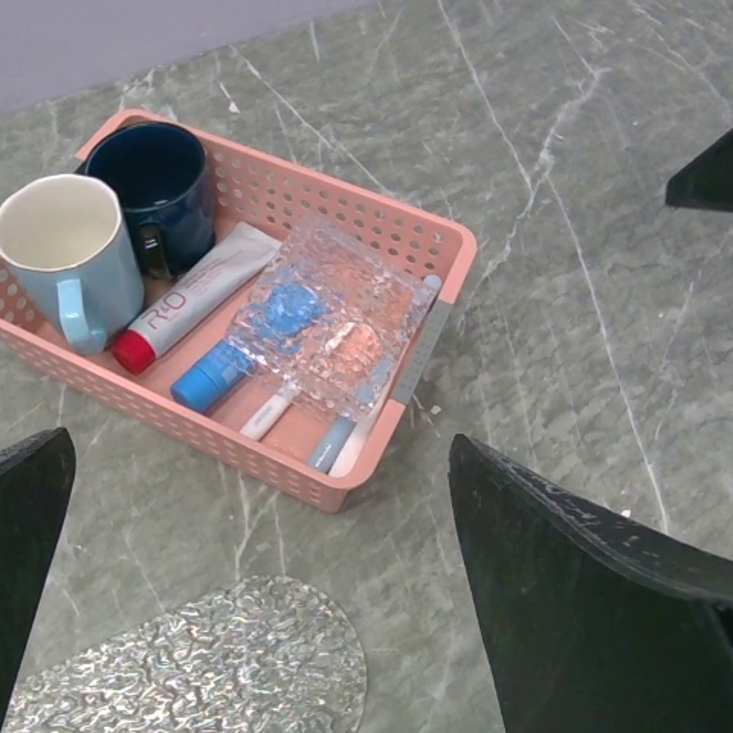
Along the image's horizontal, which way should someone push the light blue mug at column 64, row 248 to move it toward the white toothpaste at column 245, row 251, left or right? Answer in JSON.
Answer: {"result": "right"}
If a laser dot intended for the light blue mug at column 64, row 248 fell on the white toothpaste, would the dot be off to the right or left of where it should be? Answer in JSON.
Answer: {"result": "right"}
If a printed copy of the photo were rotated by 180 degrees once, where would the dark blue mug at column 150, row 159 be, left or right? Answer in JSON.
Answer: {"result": "right"}
